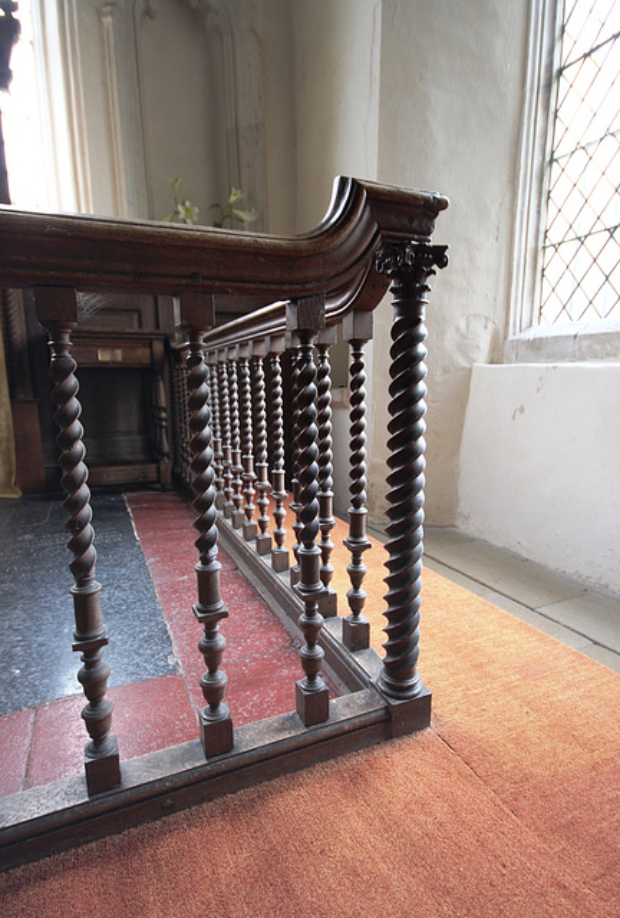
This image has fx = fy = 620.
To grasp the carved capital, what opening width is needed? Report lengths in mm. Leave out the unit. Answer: 106
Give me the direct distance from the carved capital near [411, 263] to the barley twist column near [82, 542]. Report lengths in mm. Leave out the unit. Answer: 602
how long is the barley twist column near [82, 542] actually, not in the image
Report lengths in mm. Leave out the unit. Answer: 648
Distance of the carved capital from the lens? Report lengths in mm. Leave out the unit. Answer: 908
